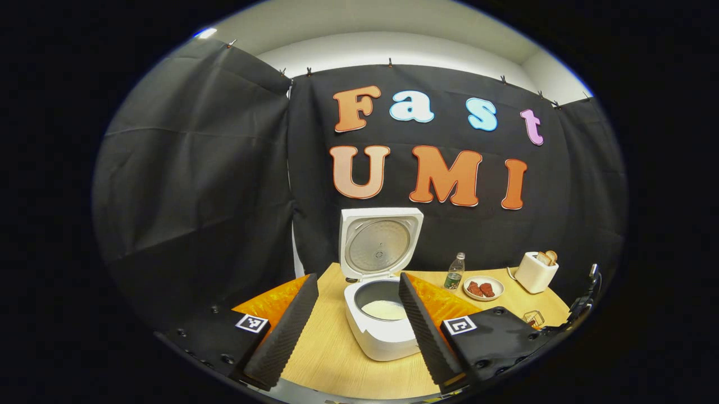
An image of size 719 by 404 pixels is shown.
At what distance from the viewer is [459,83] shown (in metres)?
0.678

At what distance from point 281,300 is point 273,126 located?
40.69 inches

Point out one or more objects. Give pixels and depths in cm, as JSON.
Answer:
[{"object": "cooker", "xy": [382, 331], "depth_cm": 25.4}]

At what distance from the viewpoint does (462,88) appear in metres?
0.682

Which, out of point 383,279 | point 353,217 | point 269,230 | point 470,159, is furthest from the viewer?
point 269,230

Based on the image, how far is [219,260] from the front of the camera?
0.552 metres

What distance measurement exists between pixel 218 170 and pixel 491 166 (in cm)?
125.6

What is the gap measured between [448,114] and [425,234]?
2.368 feet

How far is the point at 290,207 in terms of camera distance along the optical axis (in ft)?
3.344

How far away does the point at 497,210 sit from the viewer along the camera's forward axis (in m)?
0.738

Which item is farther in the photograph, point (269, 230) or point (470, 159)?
point (269, 230)

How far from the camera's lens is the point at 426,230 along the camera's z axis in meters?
0.853

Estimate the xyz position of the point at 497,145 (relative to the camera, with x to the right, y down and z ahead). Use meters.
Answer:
(0.729, -0.353, 0.687)

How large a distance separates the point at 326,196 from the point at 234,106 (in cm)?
74.0

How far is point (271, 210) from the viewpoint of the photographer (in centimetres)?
89.1

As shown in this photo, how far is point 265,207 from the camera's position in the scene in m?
0.848

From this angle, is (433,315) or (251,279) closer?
(433,315)

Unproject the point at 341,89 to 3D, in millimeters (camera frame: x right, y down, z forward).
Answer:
(-101, -752, 837)
